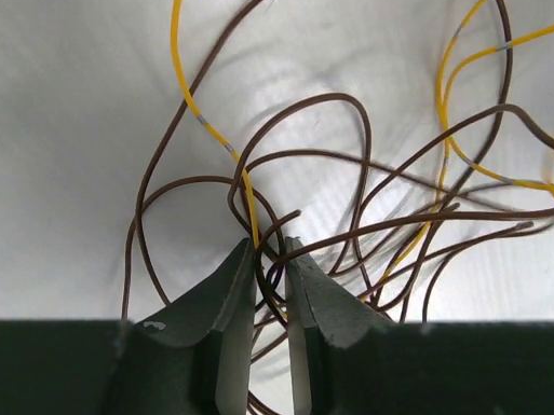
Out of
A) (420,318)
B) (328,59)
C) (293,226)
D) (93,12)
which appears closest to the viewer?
(93,12)

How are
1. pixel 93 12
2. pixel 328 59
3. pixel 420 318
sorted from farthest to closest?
1. pixel 420 318
2. pixel 328 59
3. pixel 93 12

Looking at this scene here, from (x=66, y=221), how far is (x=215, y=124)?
0.05 m

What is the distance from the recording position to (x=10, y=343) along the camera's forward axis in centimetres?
3.3

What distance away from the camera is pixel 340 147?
13.6 centimetres

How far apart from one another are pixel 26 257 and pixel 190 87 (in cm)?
7.4

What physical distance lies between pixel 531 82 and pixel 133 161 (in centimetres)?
13.3

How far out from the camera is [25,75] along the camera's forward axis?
104 millimetres

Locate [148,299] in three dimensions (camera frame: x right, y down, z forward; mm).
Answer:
(-46, 33, 151)

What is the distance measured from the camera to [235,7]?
0.11m

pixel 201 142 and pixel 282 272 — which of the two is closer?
pixel 201 142

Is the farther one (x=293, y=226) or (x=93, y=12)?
(x=293, y=226)

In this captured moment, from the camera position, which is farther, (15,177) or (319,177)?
(319,177)

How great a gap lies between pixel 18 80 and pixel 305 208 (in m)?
0.09

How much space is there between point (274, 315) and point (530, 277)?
126mm

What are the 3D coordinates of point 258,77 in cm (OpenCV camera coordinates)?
(-0.5, -3.7, 11.9)

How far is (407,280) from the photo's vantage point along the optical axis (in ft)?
0.59

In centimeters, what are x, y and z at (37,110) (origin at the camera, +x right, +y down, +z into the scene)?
(-6.3, -2.6, 10.9)

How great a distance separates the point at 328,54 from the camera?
0.395 ft

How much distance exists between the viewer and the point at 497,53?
0.13m

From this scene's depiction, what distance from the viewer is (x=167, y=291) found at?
15.1 centimetres

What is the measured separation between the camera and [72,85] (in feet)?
0.36

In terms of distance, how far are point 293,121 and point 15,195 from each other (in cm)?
8.3
